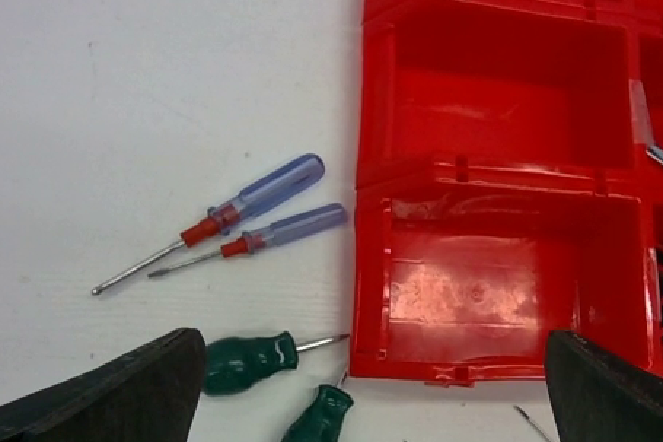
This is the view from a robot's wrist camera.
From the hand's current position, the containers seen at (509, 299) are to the right.
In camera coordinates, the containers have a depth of 39.8 centimeters.
